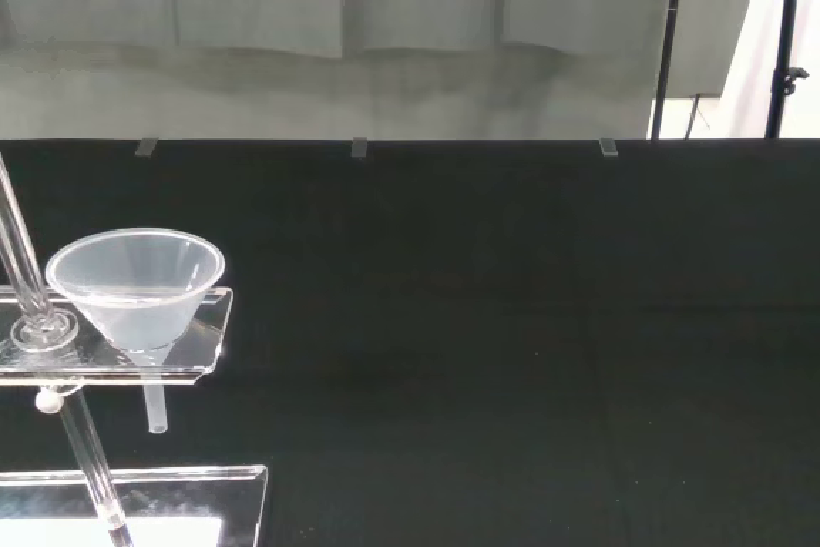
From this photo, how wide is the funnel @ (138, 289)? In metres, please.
0.075 m.
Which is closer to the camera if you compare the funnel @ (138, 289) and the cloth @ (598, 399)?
The funnel.
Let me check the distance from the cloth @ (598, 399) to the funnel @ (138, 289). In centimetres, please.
37.6 cm.
